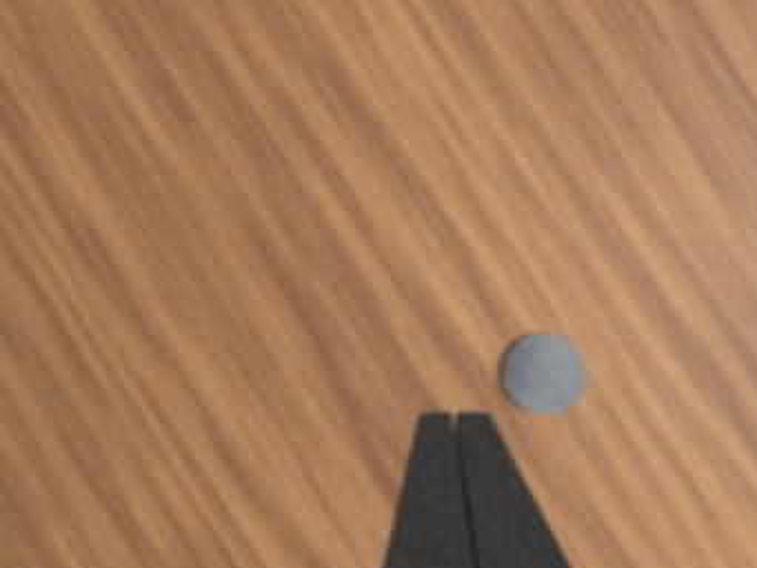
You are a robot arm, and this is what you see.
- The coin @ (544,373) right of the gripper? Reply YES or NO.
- YES
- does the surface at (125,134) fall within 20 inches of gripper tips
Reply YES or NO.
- YES
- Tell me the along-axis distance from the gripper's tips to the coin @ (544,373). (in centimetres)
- 8.9 centimetres
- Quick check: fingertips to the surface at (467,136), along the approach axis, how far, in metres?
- 0.129 metres
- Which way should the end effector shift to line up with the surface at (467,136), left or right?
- Right
